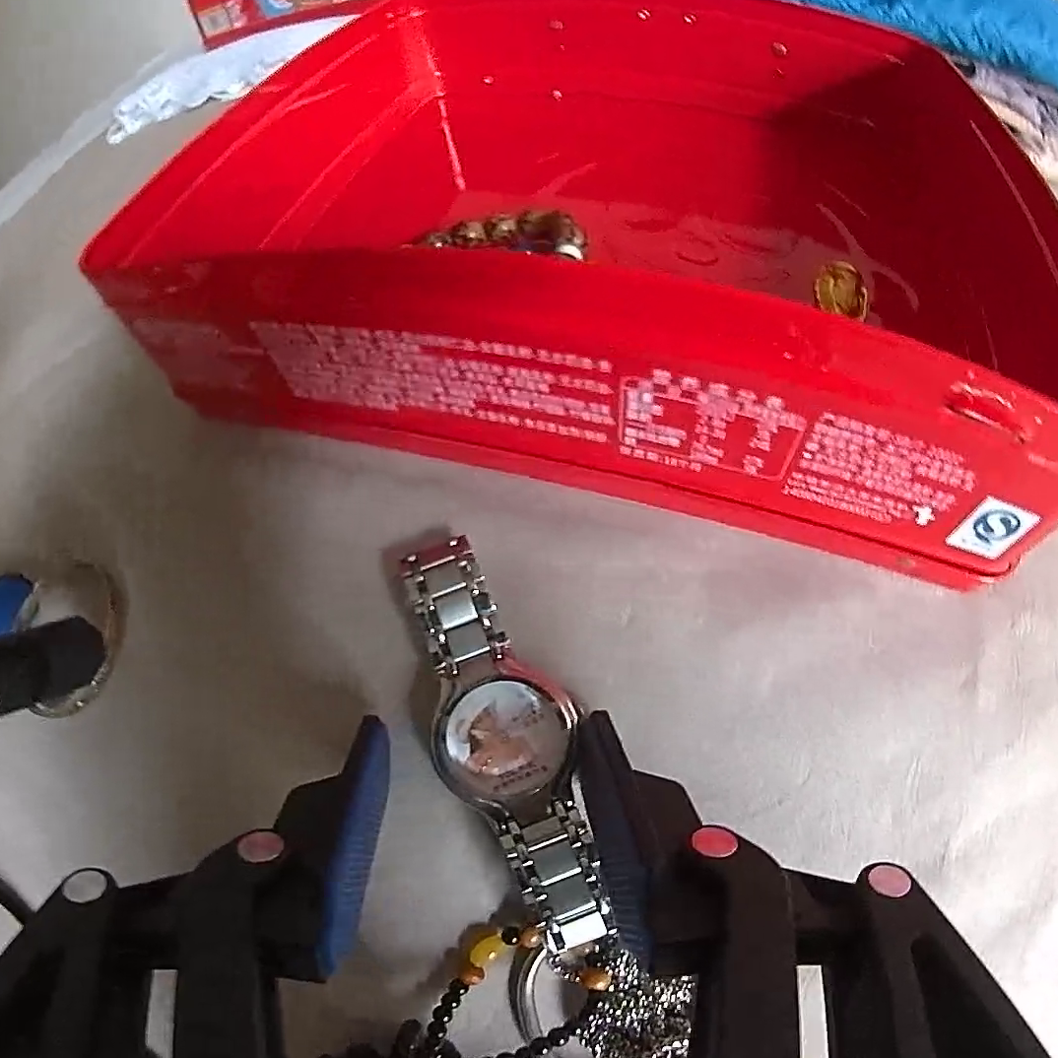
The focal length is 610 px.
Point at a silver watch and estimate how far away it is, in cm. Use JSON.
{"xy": [506, 724], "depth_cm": 11.8}
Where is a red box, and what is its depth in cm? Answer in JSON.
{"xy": [730, 147], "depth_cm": 19.5}
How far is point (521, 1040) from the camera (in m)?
0.099
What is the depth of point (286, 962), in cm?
6.3
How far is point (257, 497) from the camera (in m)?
0.159
